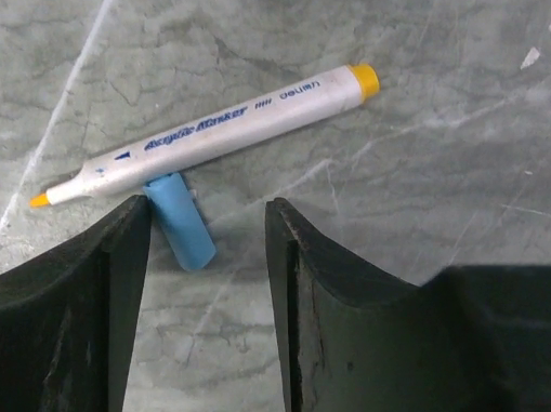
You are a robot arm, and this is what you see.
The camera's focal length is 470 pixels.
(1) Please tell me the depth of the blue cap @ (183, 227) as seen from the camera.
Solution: Its depth is about 15.0 centimetres.
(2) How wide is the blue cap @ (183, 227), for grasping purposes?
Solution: Close to 1.3 centimetres.
